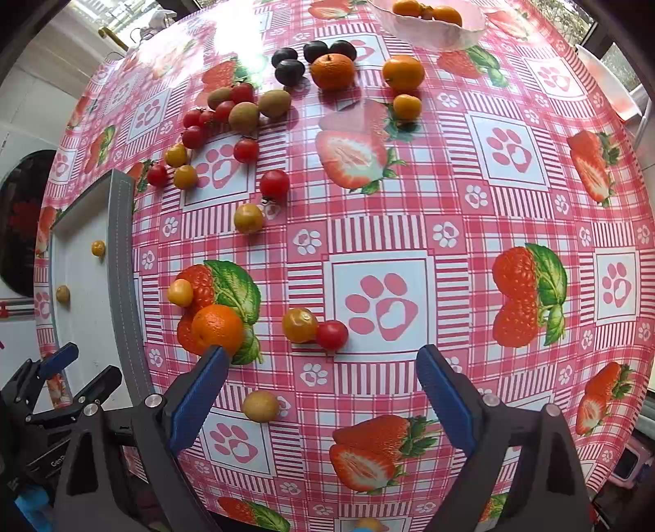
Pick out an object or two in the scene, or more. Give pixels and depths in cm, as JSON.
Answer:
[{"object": "mandarin", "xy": [217, 329], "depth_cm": 15.2}, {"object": "checked desk", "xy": [511, 196], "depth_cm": 14.9}]

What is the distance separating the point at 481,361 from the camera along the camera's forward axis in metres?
0.152

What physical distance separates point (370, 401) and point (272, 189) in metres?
0.166

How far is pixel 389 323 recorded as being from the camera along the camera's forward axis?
0.163 m

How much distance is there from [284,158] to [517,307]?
0.710 feet

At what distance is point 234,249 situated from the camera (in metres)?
0.186

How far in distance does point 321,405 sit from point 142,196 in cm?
26.8

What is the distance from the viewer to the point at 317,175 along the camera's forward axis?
0.580 ft

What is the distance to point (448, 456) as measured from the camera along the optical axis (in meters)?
0.150

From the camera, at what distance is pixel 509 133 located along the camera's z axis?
14.8 centimetres

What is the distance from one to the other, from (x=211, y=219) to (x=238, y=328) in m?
0.094

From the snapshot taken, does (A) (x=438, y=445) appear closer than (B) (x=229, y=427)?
Yes

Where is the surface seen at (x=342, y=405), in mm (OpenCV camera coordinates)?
(16, 93, 169)

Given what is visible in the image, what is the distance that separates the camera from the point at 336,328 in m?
0.155

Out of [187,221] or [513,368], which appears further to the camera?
[187,221]

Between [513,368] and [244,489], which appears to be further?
[244,489]

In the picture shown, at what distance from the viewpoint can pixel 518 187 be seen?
14.8 cm

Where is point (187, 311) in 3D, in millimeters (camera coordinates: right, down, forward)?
(-115, 28, 193)
